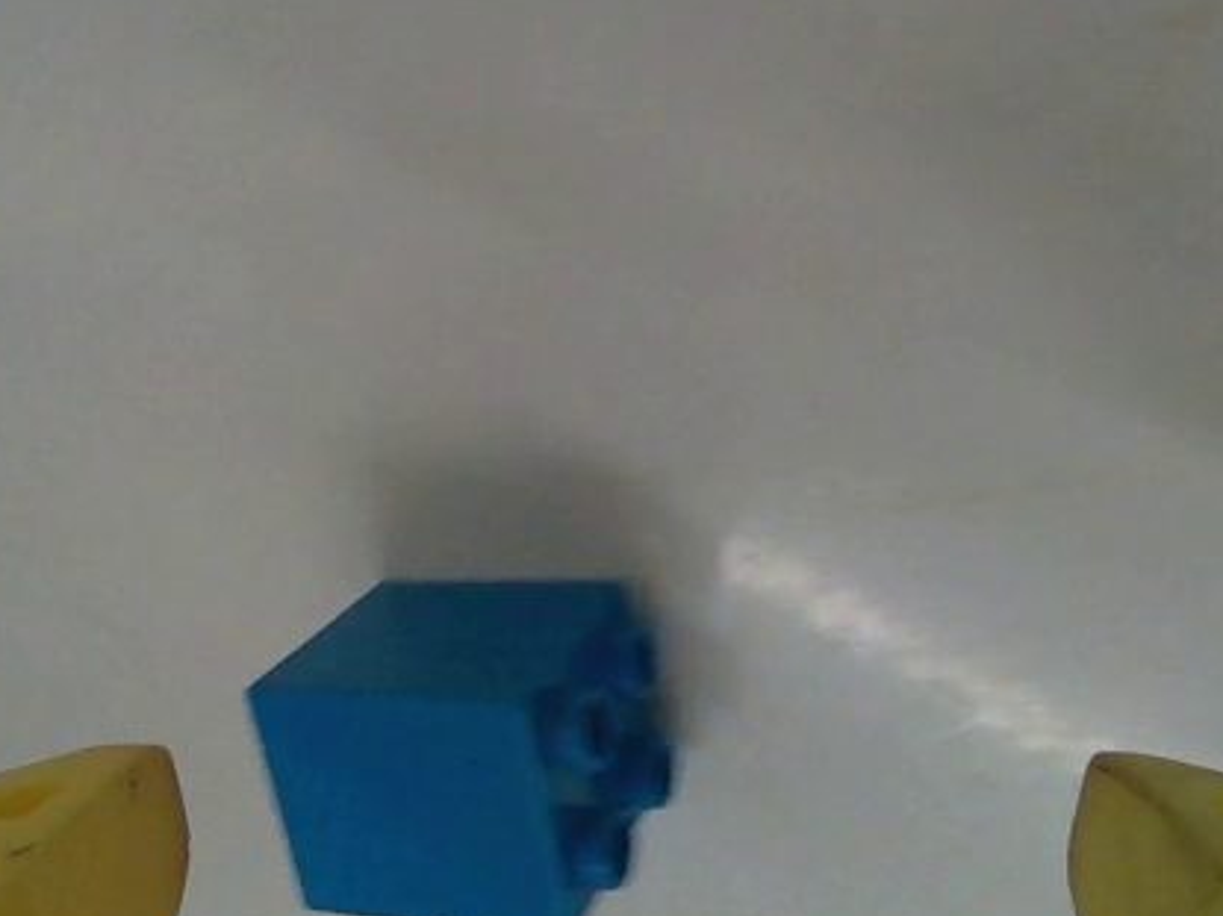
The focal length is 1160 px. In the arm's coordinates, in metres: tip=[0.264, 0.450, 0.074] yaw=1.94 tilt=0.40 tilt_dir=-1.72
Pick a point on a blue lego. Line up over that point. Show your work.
Blue lego: pixel (464, 743)
Where the gripper would land: (781, 554)
Error right in the picture: about -0.029 m
Error up in the picture: about -0.016 m
Picture right, in the arm's axes = (cos(yaw), sin(yaw)) = (cos(1.94), sin(1.94)) = (-0.361, 0.933)
Picture up, in the arm's axes = (-sin(yaw), cos(yaw)) = (-0.933, -0.361)
Move = error right * picture right + error up * picture up = -0.029 * (-0.361, 0.933) + (-0.016) * (-0.933, -0.361) = (0.025, -0.021) m
New position = tip + move = (0.264, 0.450) + (0.025, -0.021) = (0.289, 0.429) m
Length of the move = sqrt(0.025^2 + (-0.021)^2) = 0.033 m
Lined up already (within 0.02 m)? 0.033 >= 0.02, so no
